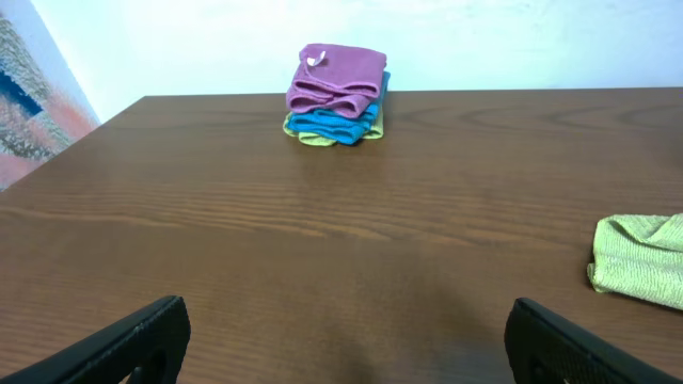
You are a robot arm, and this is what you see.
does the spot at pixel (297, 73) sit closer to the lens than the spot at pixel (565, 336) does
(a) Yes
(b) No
(b) No

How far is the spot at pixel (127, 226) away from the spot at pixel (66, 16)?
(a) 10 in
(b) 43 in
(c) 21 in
(c) 21 in

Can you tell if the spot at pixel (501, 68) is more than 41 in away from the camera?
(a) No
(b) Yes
(a) No

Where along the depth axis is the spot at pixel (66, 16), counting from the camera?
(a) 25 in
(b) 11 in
(a) 25 in

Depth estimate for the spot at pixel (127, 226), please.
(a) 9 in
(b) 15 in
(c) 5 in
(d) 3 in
(b) 15 in

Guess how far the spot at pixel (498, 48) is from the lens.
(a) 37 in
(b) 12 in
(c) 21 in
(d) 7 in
(c) 21 in

